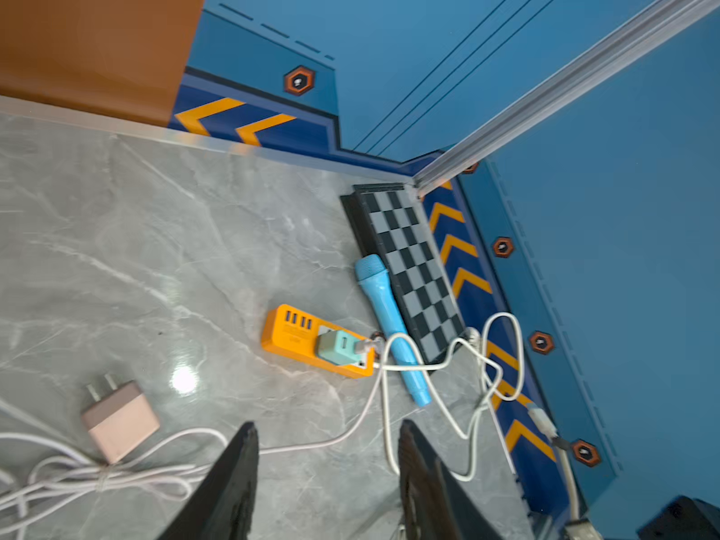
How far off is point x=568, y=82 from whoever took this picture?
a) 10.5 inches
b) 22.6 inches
b

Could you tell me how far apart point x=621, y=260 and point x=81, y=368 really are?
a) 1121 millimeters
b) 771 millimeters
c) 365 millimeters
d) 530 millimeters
b

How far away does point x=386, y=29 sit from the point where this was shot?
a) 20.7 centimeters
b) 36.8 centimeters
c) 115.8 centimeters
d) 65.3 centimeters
b

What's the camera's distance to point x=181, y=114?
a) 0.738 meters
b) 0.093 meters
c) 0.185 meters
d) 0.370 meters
d

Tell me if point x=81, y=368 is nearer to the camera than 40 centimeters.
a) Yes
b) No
a

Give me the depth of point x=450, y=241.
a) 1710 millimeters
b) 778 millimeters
b

